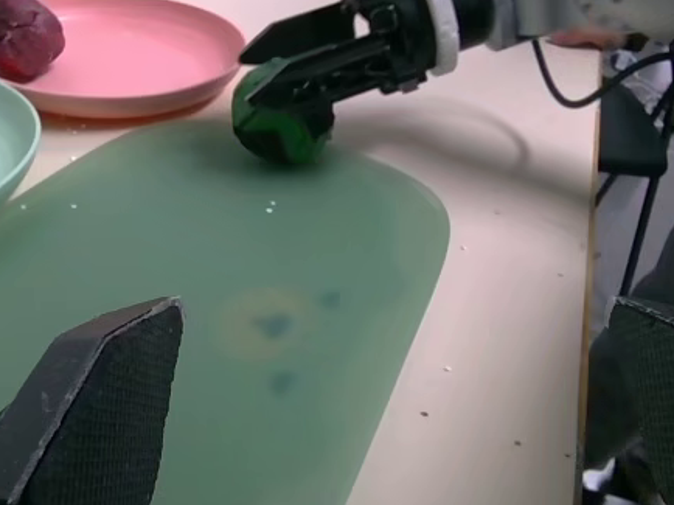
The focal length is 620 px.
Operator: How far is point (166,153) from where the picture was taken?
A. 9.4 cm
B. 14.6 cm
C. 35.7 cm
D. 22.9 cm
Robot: C
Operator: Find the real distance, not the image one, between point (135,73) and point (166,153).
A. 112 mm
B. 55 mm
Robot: A
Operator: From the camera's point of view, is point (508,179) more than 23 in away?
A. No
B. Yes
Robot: A
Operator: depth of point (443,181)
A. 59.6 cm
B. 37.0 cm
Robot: B
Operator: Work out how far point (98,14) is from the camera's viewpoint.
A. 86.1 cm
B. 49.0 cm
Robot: B
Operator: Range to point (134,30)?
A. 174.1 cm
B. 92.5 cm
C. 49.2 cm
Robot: C
